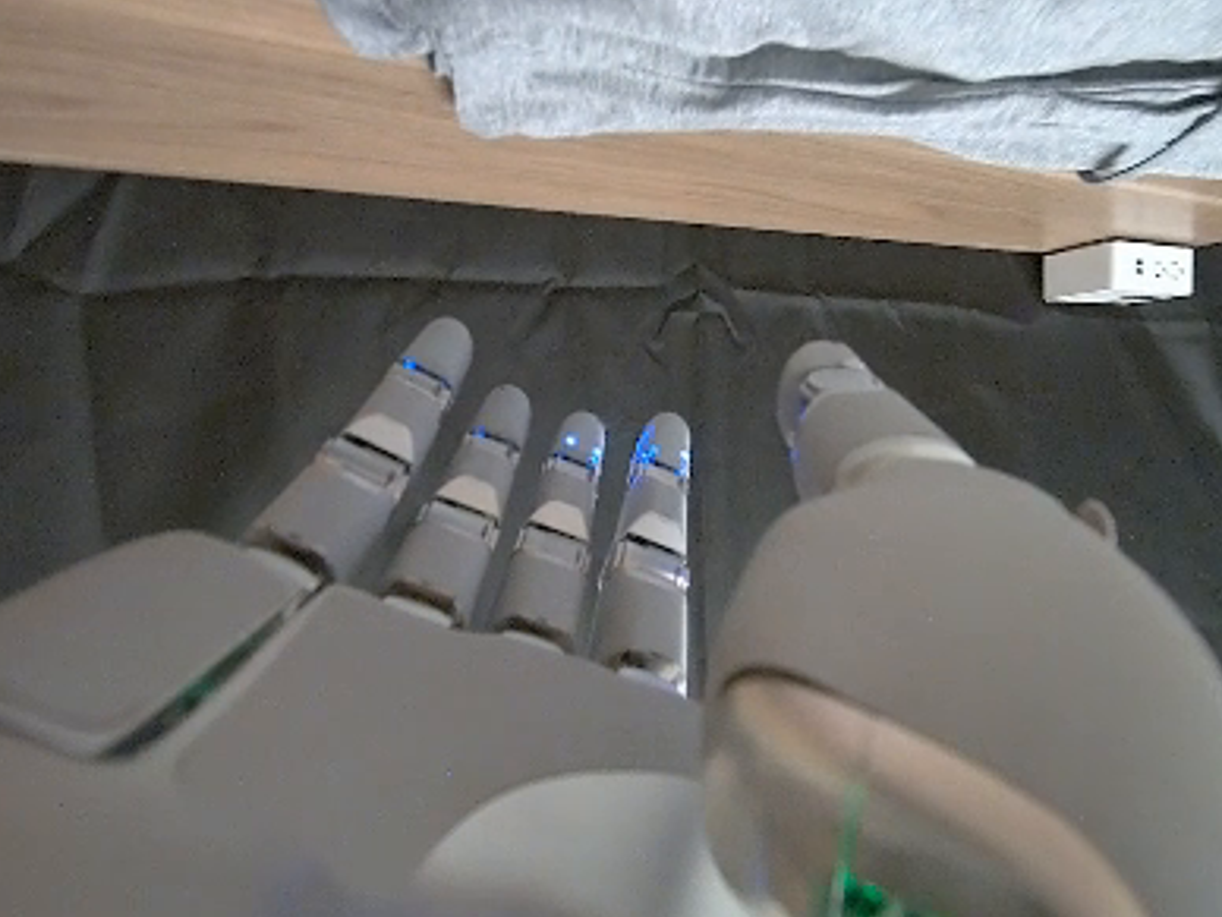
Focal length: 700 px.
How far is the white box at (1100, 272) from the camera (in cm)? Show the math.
True size ≈ 15.9 cm
Edges: (1040, 272), (1192, 272)
Apparent size = 1192 − 1040 = 152 px
Depth = focal length × true size / apparent size = 700 × 15.9 / 152 = 73.2 cm
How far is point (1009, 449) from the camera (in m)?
0.692
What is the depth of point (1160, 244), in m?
0.689
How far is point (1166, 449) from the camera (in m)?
0.804
